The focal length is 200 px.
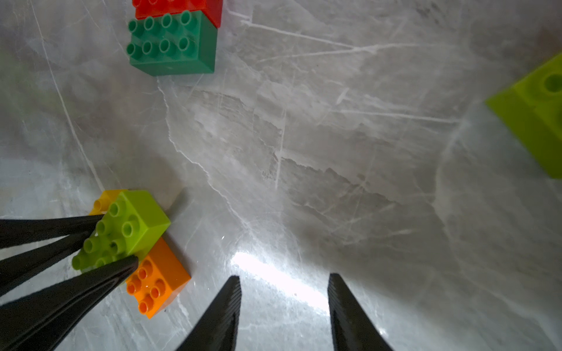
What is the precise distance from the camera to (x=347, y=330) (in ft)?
0.237

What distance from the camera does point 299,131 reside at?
0.134 meters

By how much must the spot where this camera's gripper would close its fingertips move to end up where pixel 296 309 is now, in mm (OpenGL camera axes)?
(11, -35, -39)

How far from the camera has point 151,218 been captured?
131 mm

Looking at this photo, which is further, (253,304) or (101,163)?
(101,163)

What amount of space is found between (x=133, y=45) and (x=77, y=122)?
0.375 feet

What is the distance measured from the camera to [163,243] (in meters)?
0.159

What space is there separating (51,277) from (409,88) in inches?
14.30

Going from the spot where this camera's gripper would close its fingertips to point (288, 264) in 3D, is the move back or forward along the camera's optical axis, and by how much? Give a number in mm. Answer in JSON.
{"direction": "forward", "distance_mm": 40}

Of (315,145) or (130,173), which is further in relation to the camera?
(130,173)

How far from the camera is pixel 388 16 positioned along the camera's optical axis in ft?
0.389

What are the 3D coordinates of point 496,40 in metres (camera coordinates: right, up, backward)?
(0.115, 0.066, -0.104)

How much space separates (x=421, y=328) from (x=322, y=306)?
0.056 metres

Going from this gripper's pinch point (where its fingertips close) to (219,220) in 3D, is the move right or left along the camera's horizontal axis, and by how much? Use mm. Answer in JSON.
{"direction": "left", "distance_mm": 47}

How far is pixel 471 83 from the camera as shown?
0.351 feet

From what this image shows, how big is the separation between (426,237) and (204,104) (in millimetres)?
172

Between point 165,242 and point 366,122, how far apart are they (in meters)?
0.173

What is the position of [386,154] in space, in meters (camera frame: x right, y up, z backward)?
(0.064, 0.011, -0.119)

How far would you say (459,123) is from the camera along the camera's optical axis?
0.108m

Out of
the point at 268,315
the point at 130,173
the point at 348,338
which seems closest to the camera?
the point at 348,338

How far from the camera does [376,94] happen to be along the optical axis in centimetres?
12.0

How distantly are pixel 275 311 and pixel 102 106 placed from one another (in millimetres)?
230

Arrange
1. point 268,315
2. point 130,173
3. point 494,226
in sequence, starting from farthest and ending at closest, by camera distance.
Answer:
point 130,173 → point 268,315 → point 494,226

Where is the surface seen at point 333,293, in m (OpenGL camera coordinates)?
(0.024, -0.049, -0.086)

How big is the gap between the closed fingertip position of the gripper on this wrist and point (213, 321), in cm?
3.6

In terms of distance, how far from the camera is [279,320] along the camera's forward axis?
0.450 feet

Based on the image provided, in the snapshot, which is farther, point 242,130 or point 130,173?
point 130,173
